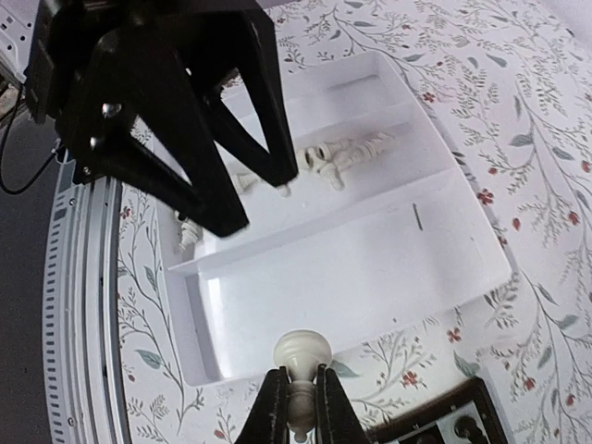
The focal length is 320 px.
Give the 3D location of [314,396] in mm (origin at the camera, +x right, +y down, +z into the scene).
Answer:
(5, 48, 76)

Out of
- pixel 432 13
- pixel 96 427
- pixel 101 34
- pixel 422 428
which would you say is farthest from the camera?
pixel 432 13

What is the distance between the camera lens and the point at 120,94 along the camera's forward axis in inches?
3.12

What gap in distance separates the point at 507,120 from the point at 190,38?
1.070ft

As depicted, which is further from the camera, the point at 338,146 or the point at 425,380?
the point at 338,146

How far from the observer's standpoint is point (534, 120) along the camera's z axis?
0.903ft

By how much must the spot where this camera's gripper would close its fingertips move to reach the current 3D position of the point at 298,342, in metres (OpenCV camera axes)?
(-0.001, -0.013, 0.002)

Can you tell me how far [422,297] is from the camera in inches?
9.35

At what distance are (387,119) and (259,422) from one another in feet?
0.932

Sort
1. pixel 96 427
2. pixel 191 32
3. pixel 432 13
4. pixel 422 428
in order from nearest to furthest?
1. pixel 191 32
2. pixel 422 428
3. pixel 96 427
4. pixel 432 13

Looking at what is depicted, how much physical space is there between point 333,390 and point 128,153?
0.362ft

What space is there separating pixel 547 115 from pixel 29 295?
69.3cm

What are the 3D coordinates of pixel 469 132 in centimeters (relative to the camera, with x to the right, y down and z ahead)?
(17.8, -9.0, 28.5)

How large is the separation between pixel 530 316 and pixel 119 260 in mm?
405

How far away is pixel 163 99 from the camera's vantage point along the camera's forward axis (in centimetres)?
8.1

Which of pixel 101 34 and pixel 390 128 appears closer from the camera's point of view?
pixel 101 34

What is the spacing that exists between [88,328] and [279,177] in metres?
0.292

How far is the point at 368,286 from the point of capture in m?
0.249

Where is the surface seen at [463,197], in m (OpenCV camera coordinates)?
(0.151, -0.020, 0.259)

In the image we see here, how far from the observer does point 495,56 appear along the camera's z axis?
317mm

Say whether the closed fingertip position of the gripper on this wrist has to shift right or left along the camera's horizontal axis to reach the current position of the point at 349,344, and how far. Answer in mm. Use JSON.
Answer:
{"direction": "right", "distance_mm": 40}

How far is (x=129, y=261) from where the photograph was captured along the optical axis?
0.986 ft

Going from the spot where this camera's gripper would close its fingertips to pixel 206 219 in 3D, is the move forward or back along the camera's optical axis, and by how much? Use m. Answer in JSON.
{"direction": "forward", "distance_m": 0.018}

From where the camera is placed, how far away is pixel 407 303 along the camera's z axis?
238 millimetres

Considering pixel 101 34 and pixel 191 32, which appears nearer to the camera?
pixel 101 34

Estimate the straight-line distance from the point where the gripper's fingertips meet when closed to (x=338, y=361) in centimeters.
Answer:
15.4

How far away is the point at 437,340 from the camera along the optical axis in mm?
223
